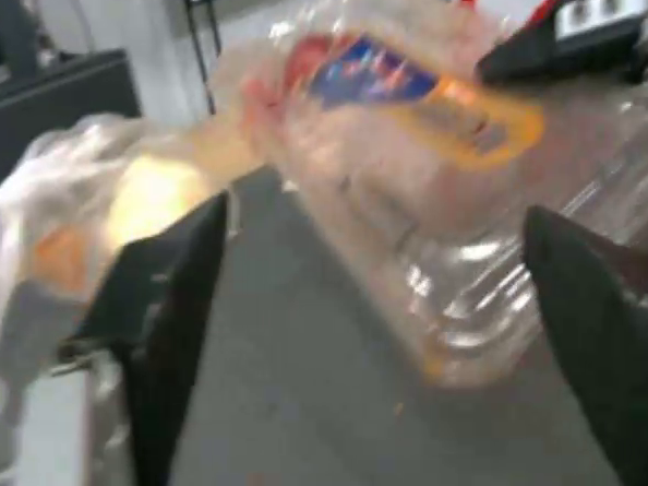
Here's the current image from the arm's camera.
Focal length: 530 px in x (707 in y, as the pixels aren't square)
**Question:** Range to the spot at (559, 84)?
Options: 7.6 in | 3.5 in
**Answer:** 7.6 in

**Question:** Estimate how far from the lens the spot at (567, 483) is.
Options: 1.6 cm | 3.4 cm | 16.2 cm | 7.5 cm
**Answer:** 16.2 cm

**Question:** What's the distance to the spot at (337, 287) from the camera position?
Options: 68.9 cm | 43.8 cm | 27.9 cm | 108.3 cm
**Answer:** 27.9 cm

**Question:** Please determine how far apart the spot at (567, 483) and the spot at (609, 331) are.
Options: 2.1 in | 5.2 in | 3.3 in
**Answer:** 3.3 in

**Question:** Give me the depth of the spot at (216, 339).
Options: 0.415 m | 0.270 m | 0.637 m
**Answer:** 0.270 m

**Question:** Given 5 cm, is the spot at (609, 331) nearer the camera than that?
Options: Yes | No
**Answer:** No

